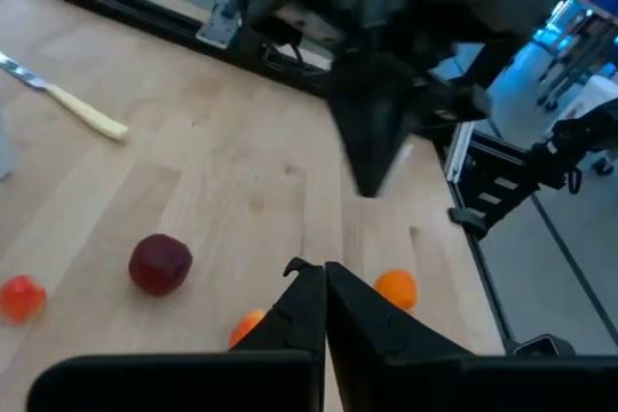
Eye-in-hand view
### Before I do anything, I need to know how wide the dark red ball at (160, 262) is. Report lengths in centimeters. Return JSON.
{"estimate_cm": 4.2}

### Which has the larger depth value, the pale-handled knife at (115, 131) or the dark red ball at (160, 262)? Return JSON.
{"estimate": "pale-handled knife"}

